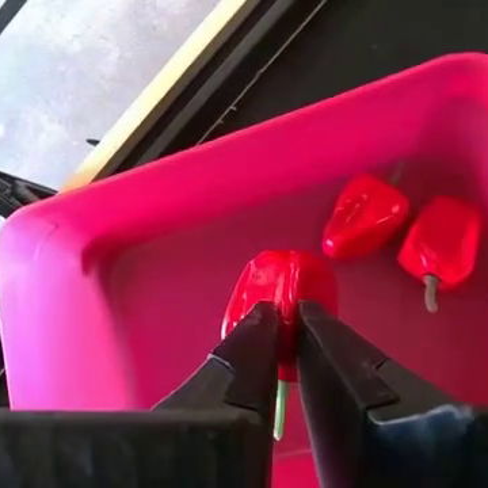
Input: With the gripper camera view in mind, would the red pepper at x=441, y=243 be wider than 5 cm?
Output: nope
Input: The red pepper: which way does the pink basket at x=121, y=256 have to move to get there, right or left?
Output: right
